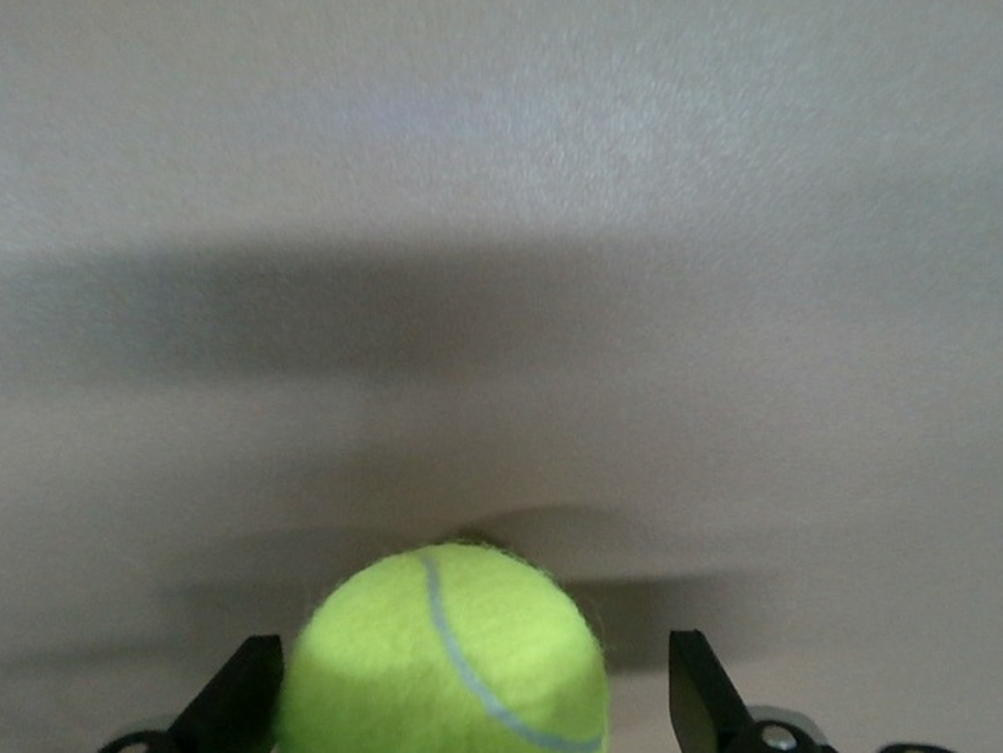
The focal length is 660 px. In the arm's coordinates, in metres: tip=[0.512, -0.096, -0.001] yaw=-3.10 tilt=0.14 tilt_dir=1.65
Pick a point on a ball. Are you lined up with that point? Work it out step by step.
Ball: pixel (443, 691)
Spot straight below the gripper: (478, 639)
Offset right in the picture: about -0.003 m
Offset up in the picture: about 0.023 m (as if seen from straight overhead; perspective puts the point's pixel below the landing spot)
Picture right, in the arm's axes = (cos(yaw), sin(yaw)) = (cos(-3.10), sin(-3.10)) = (-0.999, -0.042)
Picture up, in the arm's axes = (-sin(yaw), cos(yaw)) = (0.042, -0.999)
Move = offset right * picture right + offset up * picture up = -0.003 * (-0.999, -0.042) + 0.023 * (0.042, -0.999) = (0.004, -0.023) m
Goal = tip + move = (0.512, -0.096) + (0.004, -0.023) = (0.516, -0.119) m
Distance to move = sqrt(0.004^2 + (-0.023)^2) = 0.023 m
Lined up (within 0.02 m)? 0.023 >= 0.02, so no
